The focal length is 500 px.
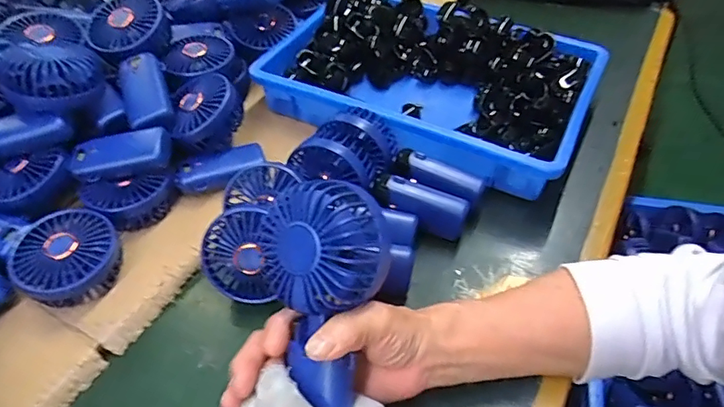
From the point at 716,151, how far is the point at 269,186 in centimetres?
171.9

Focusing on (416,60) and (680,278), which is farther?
(416,60)

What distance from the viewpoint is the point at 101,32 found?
548 mm

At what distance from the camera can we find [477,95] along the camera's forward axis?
608 mm

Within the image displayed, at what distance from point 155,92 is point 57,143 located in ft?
0.343

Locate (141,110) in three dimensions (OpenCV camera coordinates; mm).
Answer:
(-229, -97, 515)

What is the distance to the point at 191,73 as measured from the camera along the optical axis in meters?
0.560

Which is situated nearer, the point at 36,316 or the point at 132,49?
the point at 36,316

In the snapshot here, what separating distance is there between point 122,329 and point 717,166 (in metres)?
1.862

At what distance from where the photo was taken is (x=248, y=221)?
43.0 cm

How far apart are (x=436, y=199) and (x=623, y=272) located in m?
0.169

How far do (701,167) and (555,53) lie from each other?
4.531 feet

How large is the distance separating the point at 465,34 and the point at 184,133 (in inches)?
14.41

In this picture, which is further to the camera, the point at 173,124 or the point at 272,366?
the point at 173,124

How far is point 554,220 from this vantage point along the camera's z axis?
1.723 ft

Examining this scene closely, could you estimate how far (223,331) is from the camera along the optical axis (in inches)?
17.42

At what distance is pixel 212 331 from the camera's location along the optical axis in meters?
0.446

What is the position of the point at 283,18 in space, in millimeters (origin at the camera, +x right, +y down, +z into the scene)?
(-104, -247, 662)

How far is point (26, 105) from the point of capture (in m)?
0.468

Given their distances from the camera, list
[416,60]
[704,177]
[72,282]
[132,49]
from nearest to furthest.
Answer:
[72,282]
[132,49]
[416,60]
[704,177]

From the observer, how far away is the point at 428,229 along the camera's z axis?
0.495m

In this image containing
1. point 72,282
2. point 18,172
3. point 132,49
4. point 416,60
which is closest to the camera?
point 72,282

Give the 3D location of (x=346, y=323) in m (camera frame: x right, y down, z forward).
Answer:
(-0.010, 0.073, 0.306)
